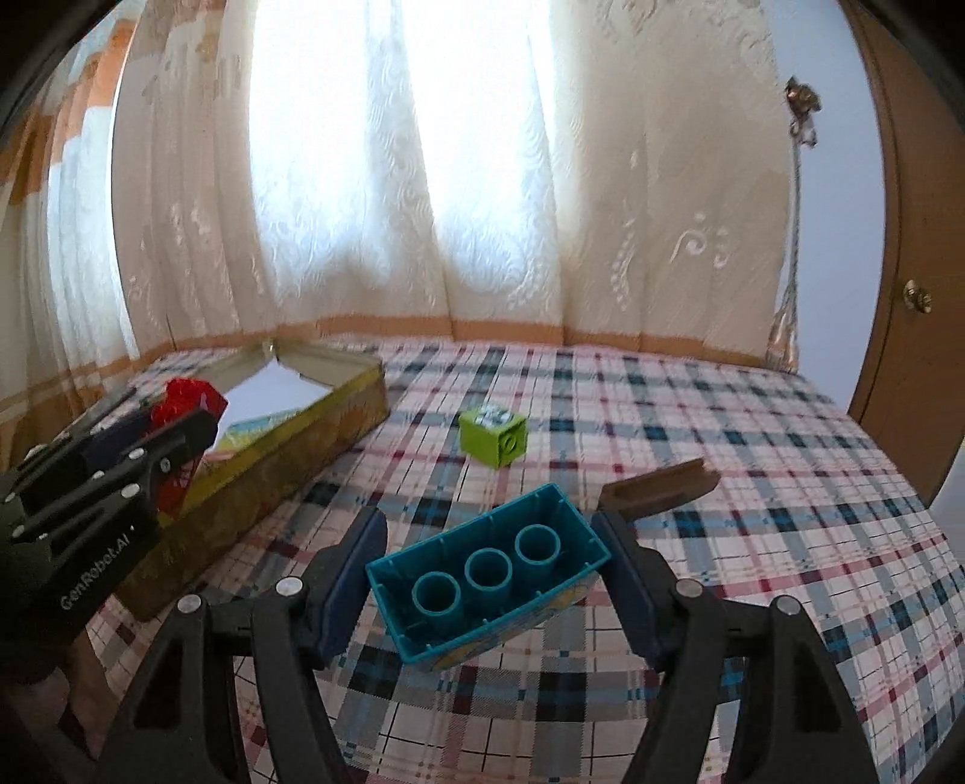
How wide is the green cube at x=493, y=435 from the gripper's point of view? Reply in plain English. Around 2.0 inches, I'd say.
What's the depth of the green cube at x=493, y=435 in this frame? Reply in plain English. Depth: 9.9 inches.
